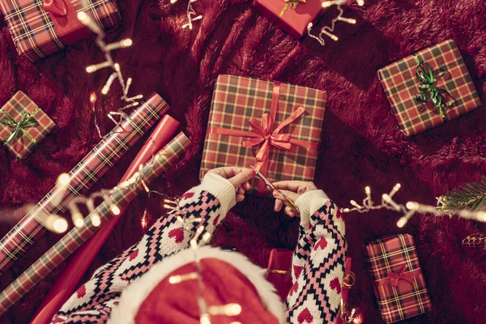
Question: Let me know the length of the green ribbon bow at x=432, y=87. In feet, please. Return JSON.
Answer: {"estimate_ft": 0.6}

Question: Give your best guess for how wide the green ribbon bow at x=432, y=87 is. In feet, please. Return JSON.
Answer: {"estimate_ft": 0.3}

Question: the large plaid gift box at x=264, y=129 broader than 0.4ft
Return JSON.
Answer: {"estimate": true}

